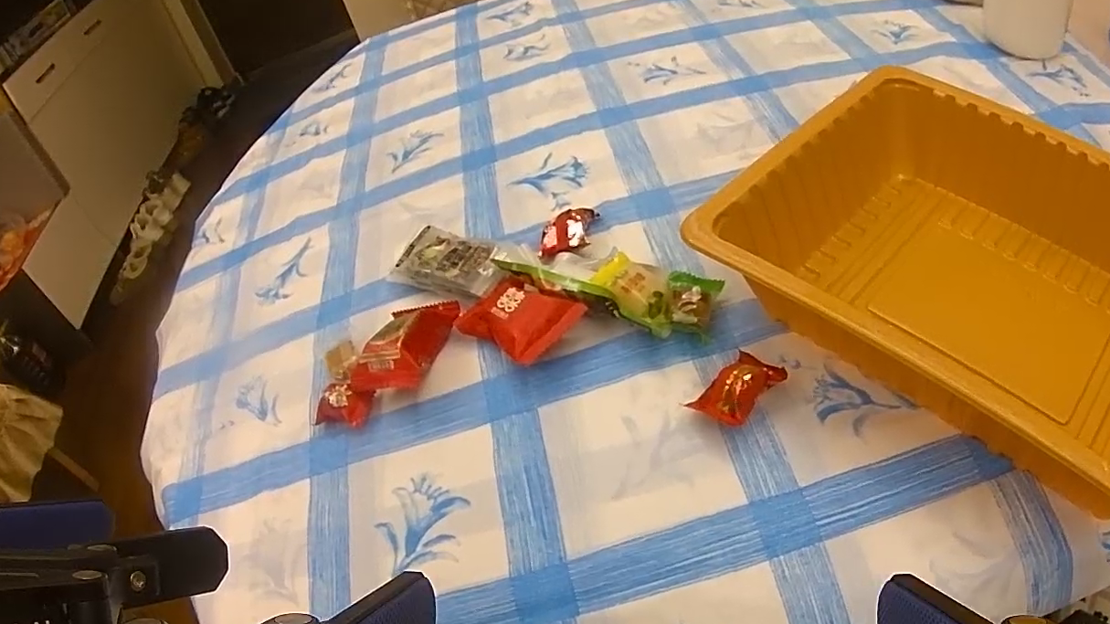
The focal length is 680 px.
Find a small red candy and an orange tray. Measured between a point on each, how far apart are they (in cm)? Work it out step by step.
Small red candy: at (731, 396), depth: about 32.0 cm
Orange tray: at (1061, 305), depth: about 33.8 cm
Difference in the image plane: about 20.3 cm
Depth difference = 33.8 - 32.0 = 1.8 cm
Distance = sqrt(difference in the image plane^2 + depth difference^2) = sqrt(20.3^2 + 1.8^2) = 20.4 cm
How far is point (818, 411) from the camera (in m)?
0.328
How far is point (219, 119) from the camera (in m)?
2.315
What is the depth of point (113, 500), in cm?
130.3
